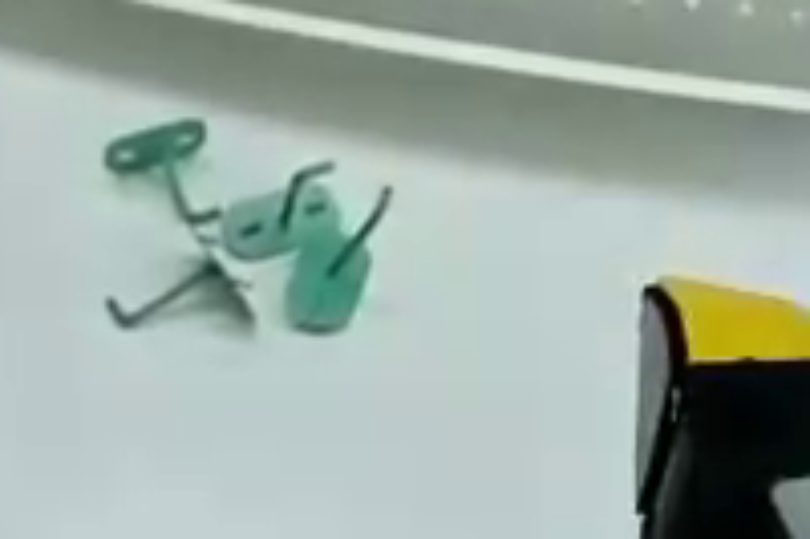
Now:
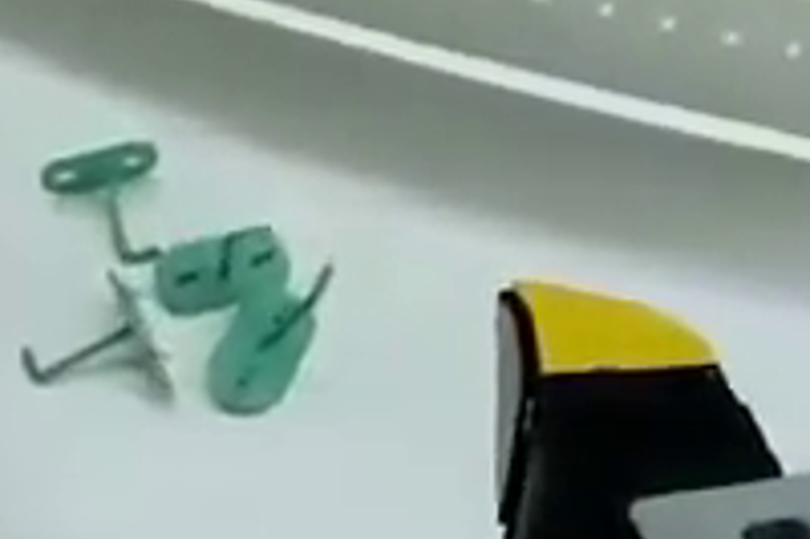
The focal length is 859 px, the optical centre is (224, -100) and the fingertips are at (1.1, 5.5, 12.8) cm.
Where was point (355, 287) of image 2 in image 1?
[400, 226]
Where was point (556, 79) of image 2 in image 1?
[542, 55]
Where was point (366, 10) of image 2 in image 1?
[372, 9]
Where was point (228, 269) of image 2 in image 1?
[288, 218]
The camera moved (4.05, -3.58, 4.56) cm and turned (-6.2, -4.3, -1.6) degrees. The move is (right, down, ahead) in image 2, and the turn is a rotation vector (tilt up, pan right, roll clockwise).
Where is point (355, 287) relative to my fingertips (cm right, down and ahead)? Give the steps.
Same point in image 1: (400, 226)
Lens distortion: significant, but it mostly cancels in the depth
Without the rotation = (400, 226) rotated by (6.2, 4.3, 1.6) degrees = (453, 134)
Parallax in y = 134 - 287 = -153 px
Pixels from centre = 134 - (-100) = 234 px
Depth = (focal length × move down - pixels from centre × move ahead) / parallax = (859 × (-3.58) - 234 × 4.56) / (-153) = (-3075.22 - 1067.04) / (-153) = -4142.26 / (-153) = 27.1 cm
Right of the camera ≈ 4.5 cm
Down from the camera ≈ 13.3 cm
From the fingertips = (right, down, depth) - fingertips = (4.5, 13.3, 27.1) - (1.1, 5.5, 12.8) = (3.4, 7.8, 14.3) cm
Would closing now pinch that exact spot? no
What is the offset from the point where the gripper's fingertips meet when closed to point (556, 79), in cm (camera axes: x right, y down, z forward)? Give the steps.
Same point in image 1: (542, 55)
Lens distortion: significant, but it mostly cancels in the depth
Without the rotation = (542, 55) rotated by (6.2, 4.3, 1.6) degrees = (609, -26)
Parallax in y = -26 - 79 = -105 px
Pixels from centre = -26 - (-100) = 74 px
Depth = (focal length × move down - pixels from centre × move ahead) / parallax = (859 × (-3.58) - 74 × 4.56) / (-105) = (-3075.22 - 337.44) / (-105) = -3412.66 / (-105) = 32.5 cm
Right of the camera ≈ 13.5 cm
Down from the camera ≈ 7.3 cm
From the fingertips = (right, down, depth) - fingertips = (13.5, 7.3, 32.5) - (1.1, 5.5, 12.8) = (12.4, 1.8, 19.7) cm
Would closing now pinch that exact spot? no
